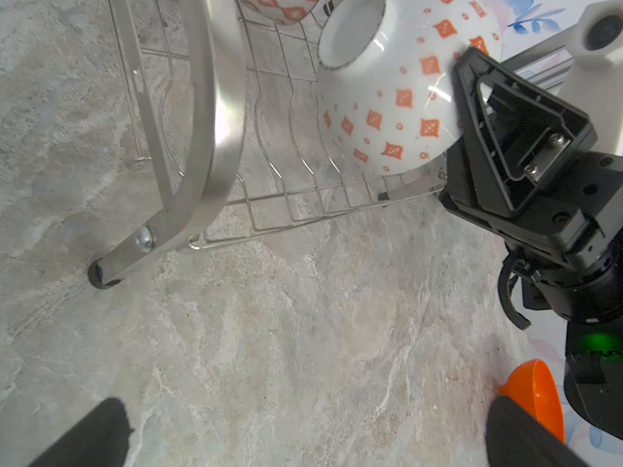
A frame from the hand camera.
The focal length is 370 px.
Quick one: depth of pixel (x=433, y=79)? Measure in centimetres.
approximately 17.8 centimetres
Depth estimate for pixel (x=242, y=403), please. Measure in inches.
approximately 10.0 inches
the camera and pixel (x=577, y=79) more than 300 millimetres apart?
no
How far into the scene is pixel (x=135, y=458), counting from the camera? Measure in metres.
approximately 0.204 metres
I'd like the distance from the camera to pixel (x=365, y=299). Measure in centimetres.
approximately 37.4 centimetres
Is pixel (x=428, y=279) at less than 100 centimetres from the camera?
yes
